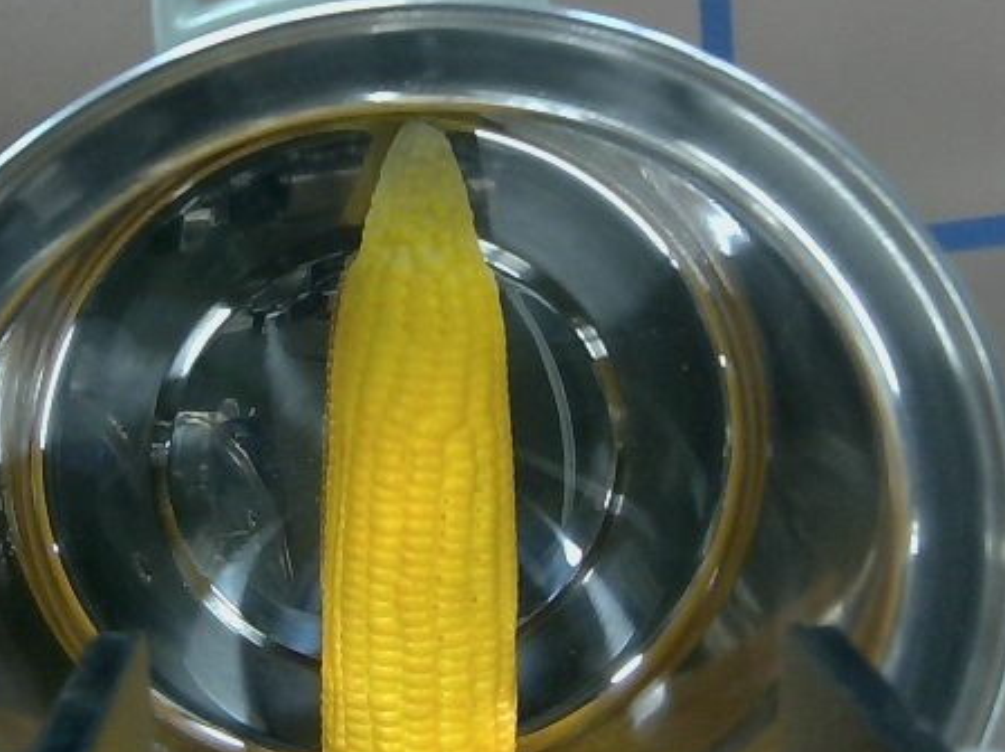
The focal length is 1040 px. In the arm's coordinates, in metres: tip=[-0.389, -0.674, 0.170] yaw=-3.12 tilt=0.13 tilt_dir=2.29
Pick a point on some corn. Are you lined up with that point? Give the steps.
Corn: at (421, 556)
Where the gripper would land: (404, 473)
Offset right in the picture ≈ 0.004 m
Offset up in the picture ≈ -0.020 m
Picture right, in the arm's axes = (cos(yaw), sin(yaw)) = (cos(-3.12), sin(-3.12)) = (-1.000, -0.022)
Picture up, in the arm's axes = (-sin(yaw), cos(yaw)) = (0.022, -1.000)
Move = offset right · picture right + offset up · picture up = 0.004 · (-1.000, -0.022) + (-0.020) · (0.022, -1.000) = (-0.004, 0.020) m
New position = tip + move = (-0.389, -0.674) + (-0.004, 0.020) = (-0.393, -0.654) m
Length of the move = √((-0.004)² + 0.020²) = 0.02040 m
Lined up (within 0.02 m)? 0.02040 ≥ 0.02, so no
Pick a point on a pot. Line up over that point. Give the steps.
Pot: at (68, 439)
Where the gripper would land: (404, 473)
Offset right in the picture ≈ -0.081 m
Offset up in the picture ≈ 0.000 m
Picture right, in the arm's axes = (cos(yaw), sin(yaw)) = (cos(-3.12), sin(-3.12)) = (-1.000, -0.022)
Picture up, in the arm's axes = (-sin(yaw), cos(yaw)) = (0.022, -1.000)
Move = offset right · picture right + offset up · picture up = -0.081 · (-1.000, -0.022) + 0.000 · (0.022, -1.000) = (0.081, 0.002) m
New position = tip + move = (-0.389, -0.674) + (0.081, 0.002) = (-0.308, -0.672) m
Length of the move = √(0.081² + 0.002²) = 0.081 m
Already lined up (within 0.02 m)? 0.081 ≥ 0.02, so no
